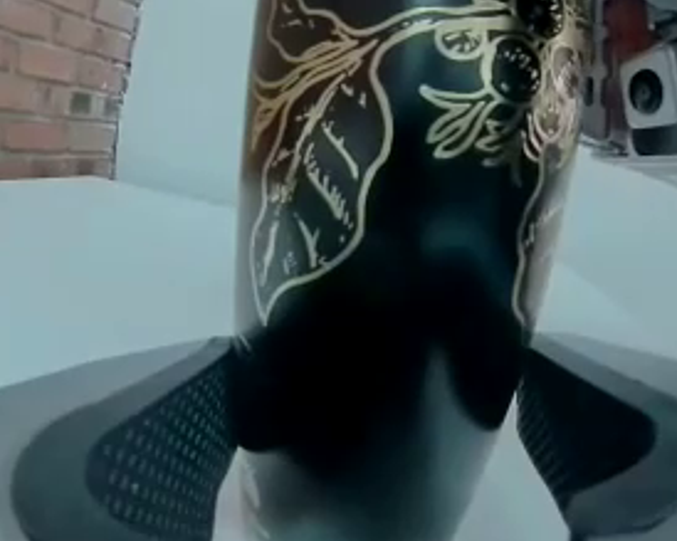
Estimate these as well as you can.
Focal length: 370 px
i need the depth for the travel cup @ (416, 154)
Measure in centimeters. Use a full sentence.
The estimated depth of the travel cup @ (416, 154) from the camera is 6.9 centimeters.

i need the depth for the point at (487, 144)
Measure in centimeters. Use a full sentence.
The estimated depth of the point at (487, 144) from the camera is 6.8 centimeters.

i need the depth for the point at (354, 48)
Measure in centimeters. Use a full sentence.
The estimated depth of the point at (354, 48) from the camera is 6.5 centimeters.

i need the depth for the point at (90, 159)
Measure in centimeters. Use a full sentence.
The estimated depth of the point at (90, 159) from the camera is 62.7 centimeters.

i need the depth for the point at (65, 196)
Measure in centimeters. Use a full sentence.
The estimated depth of the point at (65, 196) from the camera is 46.8 centimeters.

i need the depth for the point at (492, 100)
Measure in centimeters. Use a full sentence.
The estimated depth of the point at (492, 100) from the camera is 6.5 centimeters.

